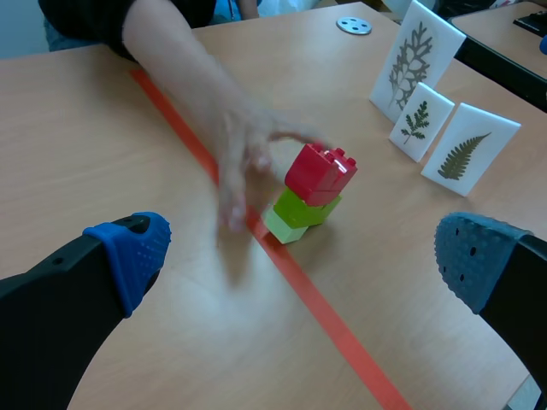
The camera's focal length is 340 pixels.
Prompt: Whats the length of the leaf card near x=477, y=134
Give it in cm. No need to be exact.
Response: Around 11 cm, longest side.

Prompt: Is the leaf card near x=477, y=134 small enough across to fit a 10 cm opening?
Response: yep

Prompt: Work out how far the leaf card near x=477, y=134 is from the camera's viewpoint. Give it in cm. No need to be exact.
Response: It's 38 cm away.

